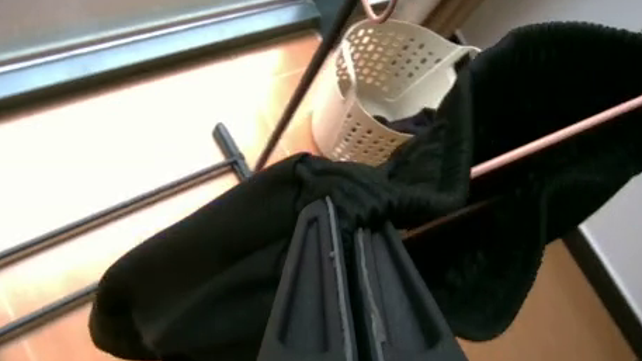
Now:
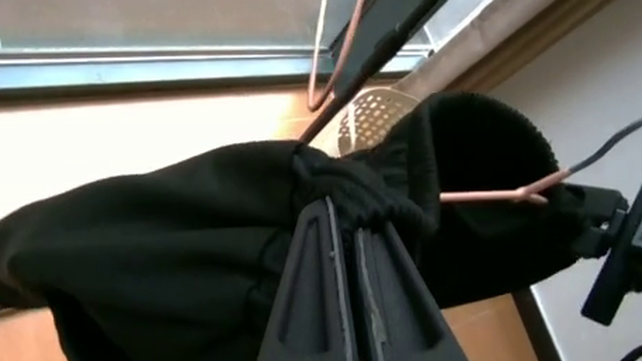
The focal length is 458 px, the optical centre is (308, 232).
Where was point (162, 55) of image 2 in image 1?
[140, 34]
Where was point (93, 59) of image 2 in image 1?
[73, 52]
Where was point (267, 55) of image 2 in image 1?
[246, 12]
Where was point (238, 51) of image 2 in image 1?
[215, 14]
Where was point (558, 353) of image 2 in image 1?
[597, 256]
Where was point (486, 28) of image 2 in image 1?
out of view
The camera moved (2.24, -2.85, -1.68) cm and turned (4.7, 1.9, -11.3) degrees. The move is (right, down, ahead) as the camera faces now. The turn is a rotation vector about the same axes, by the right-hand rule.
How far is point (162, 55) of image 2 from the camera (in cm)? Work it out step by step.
Match in image 1: (140, 34)
Lens distortion: small
Without the rotation = (140, 34) rotated by (-4.7, -1.9, 11.3) degrees = (166, 46)
Parallax in y = 46 - 55 = -9 px, too small to triangulate
Estimated depth ~ 151.9 cm
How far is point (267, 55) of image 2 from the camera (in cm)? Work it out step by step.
Match in image 1: (246, 12)
Lens distortion: small
Without the rotation = (246, 12) rotated by (-4.7, -1.9, 11.3) degrees = (272, 47)
Parallax in y = 47 - 55 = -8 px, too small to triangulate
Estimated depth ~ 170.3 cm
